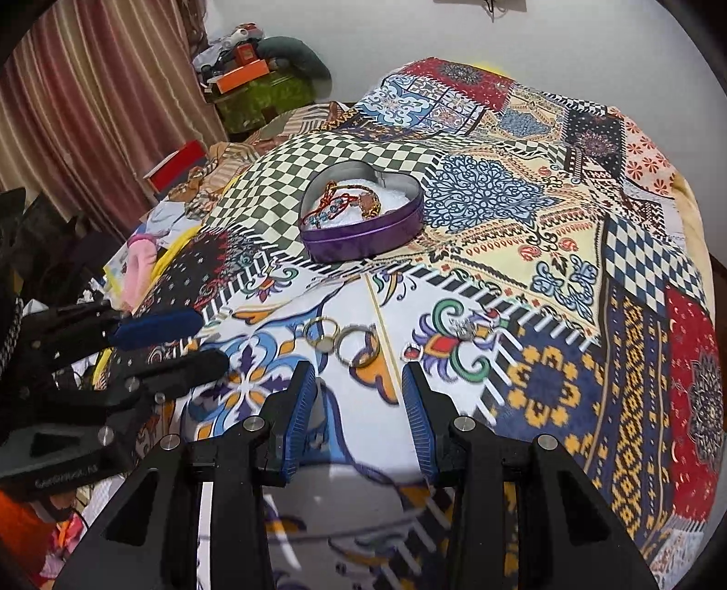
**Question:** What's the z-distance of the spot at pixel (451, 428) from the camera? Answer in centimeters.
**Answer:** 7.5 cm

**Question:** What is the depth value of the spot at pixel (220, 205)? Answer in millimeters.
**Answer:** 316 mm

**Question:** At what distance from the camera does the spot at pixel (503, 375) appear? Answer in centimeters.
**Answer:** 11.9 cm

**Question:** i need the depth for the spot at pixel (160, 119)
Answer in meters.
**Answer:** 1.129 m

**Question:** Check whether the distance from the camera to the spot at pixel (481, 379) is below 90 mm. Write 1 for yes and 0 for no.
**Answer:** 0

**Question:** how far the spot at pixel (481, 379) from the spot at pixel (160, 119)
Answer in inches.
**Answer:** 77.3 in

